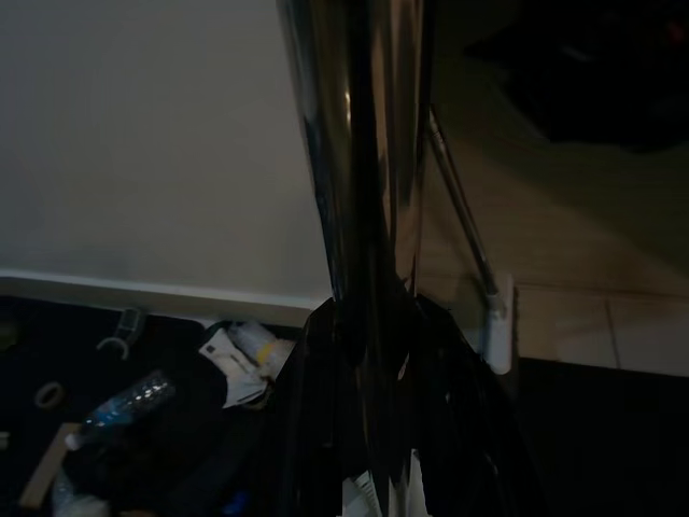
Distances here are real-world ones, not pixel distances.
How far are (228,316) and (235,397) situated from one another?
172mm

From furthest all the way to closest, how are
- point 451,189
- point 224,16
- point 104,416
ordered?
point 104,416 → point 451,189 → point 224,16

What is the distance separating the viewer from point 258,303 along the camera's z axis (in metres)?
0.80

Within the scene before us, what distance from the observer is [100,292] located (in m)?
0.88

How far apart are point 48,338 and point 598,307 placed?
3.532 ft

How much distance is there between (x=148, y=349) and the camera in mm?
838

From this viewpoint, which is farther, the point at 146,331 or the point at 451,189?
the point at 146,331

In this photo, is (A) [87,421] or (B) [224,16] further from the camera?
(A) [87,421]

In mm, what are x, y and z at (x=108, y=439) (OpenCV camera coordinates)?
(-378, 282, 693)

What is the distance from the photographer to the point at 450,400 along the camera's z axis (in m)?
0.07

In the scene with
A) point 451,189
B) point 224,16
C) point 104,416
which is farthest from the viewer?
point 104,416

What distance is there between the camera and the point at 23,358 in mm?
855

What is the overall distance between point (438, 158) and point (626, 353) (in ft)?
1.68

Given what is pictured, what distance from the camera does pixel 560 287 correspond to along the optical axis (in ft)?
2.75

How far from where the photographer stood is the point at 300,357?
80mm

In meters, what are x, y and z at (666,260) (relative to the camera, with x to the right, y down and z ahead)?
(0.632, -0.007, 0.847)

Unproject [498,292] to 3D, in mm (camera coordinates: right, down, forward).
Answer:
(249, 47, 704)

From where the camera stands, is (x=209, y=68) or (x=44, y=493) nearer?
(x=209, y=68)

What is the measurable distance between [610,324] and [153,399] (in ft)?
2.71

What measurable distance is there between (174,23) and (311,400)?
19.32 inches

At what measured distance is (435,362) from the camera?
0.08 m

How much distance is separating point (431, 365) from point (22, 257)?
1021mm

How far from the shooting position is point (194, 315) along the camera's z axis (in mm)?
867
